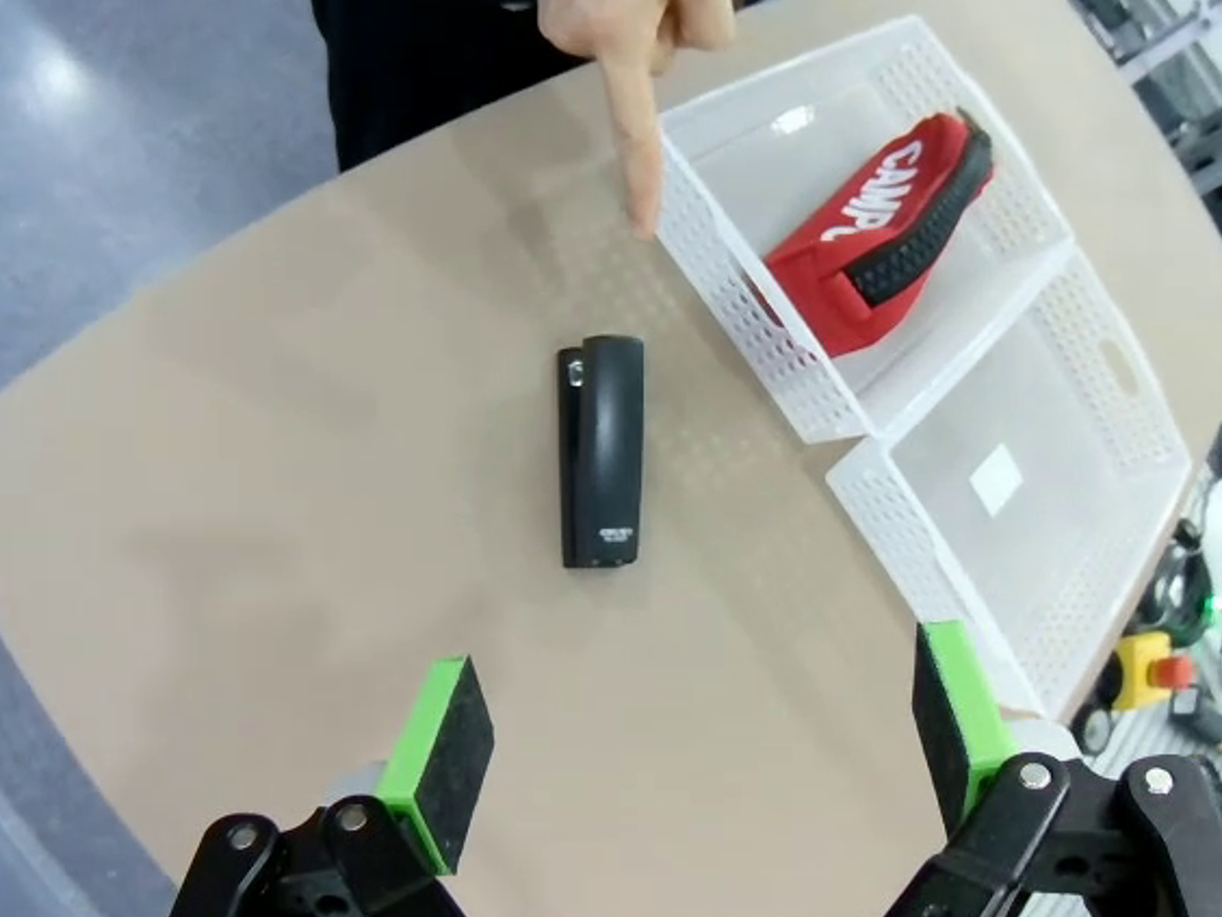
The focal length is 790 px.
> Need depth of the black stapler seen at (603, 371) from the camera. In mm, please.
It's 379 mm away.
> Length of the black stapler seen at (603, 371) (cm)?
11.2 cm or so.
